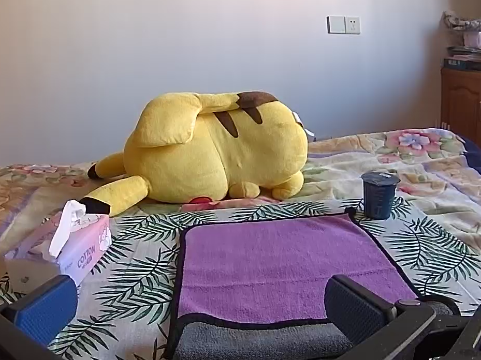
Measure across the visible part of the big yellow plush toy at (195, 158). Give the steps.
Real size ≈ 21.0 cm
Edge pixels: (189, 93), (199, 197)
Size in pixels = √((199 − 189)² + (197 − 93)²) = 104 px
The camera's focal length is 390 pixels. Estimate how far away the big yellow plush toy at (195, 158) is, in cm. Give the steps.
Depth = focal length × real size ÷ size in pixels = 390 × 21.0 ÷ 104 = 78.8 cm
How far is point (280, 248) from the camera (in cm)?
52.2
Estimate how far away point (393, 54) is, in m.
1.652
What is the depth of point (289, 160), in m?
0.758
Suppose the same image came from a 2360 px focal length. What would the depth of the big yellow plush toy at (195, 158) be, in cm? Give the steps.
Depth = focal length × real size ÷ size in pixels = 2360 × 21.0 ÷ 104 = 476.5 cm
